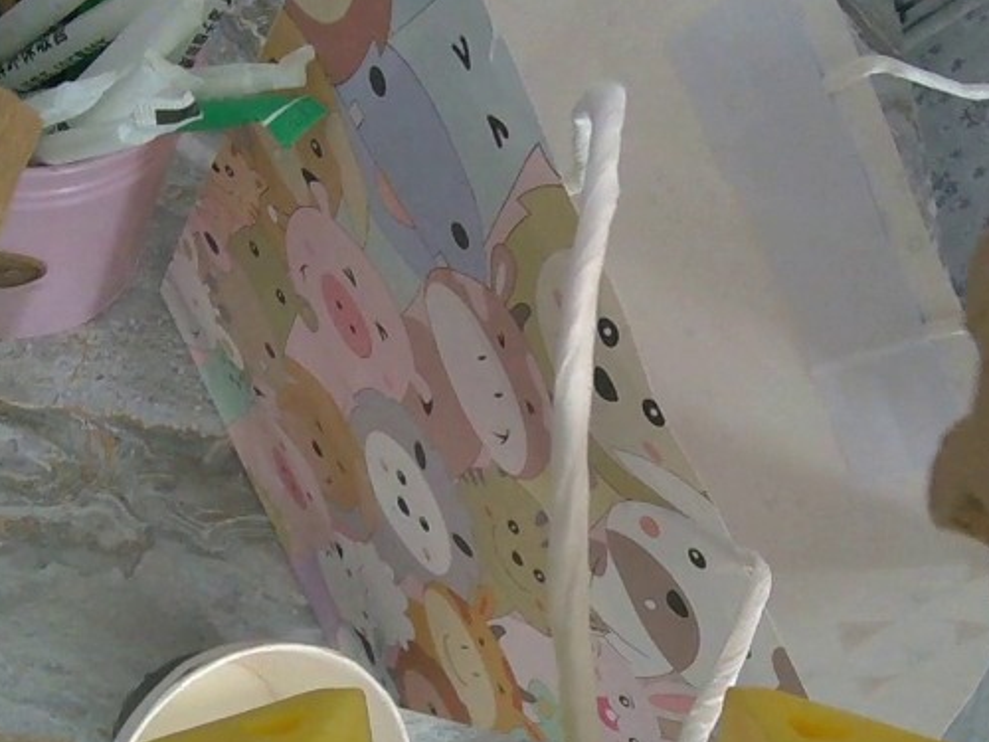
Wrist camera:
Q: In a 1x2 grid whose cells are indexed by decreasing x, which cell contains the pink cup, column 1 or column 0?
A: column 1
Q: Scanning the gripper left-to-right across the camera view, does it line up with the pink cup before or after crossing where it is now?
A: before
